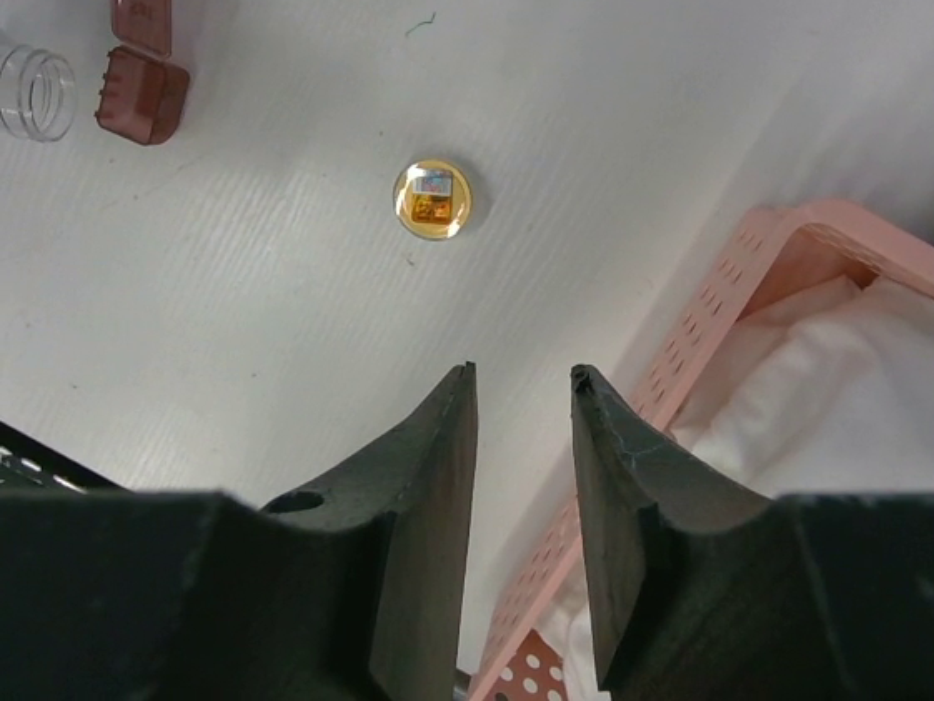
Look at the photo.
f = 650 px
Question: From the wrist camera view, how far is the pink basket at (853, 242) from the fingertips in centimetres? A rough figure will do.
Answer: 15 centimetres

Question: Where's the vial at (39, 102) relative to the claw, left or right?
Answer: left

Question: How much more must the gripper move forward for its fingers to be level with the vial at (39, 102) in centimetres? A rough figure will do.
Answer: 20 centimetres

